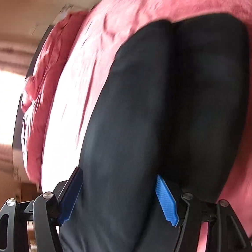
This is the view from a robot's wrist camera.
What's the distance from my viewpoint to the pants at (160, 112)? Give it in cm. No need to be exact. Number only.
11

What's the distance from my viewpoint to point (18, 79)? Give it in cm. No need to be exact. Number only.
130

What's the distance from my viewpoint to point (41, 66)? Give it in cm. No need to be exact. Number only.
92

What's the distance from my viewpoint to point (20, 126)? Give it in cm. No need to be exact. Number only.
140

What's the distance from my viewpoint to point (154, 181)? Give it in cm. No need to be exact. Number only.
10

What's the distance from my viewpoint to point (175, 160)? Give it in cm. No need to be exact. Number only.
11

